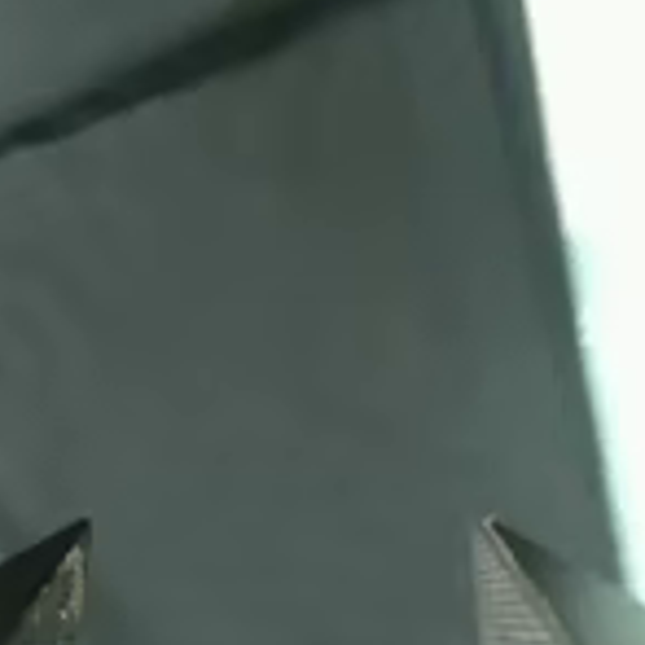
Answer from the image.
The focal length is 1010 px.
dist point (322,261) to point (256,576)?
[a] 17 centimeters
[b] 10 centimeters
b
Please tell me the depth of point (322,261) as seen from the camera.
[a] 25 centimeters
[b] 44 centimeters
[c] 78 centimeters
a
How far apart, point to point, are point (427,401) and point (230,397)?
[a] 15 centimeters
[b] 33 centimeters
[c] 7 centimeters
c
